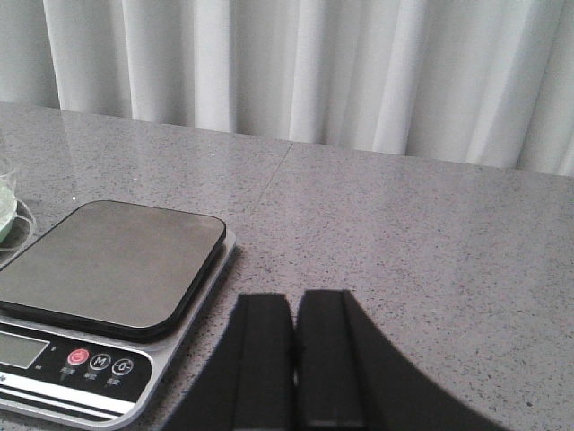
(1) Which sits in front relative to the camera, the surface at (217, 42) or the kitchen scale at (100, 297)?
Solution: The kitchen scale at (100, 297), it seems.
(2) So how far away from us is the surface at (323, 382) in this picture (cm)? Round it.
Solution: Approximately 8 cm.
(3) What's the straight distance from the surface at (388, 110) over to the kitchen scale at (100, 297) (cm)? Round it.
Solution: About 48 cm apart.
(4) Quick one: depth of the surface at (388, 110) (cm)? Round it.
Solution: 64 cm from the camera.
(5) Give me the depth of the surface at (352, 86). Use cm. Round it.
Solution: I'd say 66 cm.
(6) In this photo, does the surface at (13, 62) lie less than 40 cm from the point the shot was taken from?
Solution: No.
